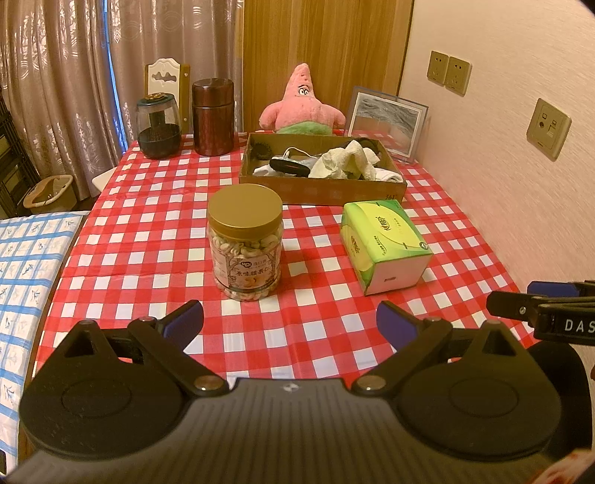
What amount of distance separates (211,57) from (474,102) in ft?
4.579

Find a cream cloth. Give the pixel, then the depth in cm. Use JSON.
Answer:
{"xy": [344, 162], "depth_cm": 52.0}

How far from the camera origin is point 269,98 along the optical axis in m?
0.779

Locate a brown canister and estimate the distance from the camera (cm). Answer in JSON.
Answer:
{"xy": [213, 116], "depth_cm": 63.3}

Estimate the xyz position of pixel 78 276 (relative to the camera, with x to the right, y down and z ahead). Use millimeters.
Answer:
(-376, 70, 381)

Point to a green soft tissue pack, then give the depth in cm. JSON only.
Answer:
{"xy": [385, 244], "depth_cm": 37.0}

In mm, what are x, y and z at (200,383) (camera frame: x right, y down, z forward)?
(-22, 36, 59)

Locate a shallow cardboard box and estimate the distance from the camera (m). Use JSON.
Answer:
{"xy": [320, 191], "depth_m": 0.541}

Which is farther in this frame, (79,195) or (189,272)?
(79,195)

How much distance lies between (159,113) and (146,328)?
2.266ft

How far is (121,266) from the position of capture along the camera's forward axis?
41.3 cm

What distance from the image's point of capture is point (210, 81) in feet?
2.023

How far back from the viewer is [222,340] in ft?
1.128

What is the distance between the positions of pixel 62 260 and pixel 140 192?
1.776 ft

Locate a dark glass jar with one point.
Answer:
(158,126)

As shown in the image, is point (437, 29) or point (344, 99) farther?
point (344, 99)

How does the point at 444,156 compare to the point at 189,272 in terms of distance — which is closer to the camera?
the point at 189,272

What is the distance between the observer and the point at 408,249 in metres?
0.364

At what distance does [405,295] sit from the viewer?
0.409 meters

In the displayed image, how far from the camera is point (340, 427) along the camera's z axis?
46mm

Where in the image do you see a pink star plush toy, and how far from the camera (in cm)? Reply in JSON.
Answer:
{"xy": [303, 102], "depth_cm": 67.3}

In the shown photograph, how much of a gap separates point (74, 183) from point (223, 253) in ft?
6.628

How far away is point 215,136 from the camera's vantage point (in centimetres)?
67.1
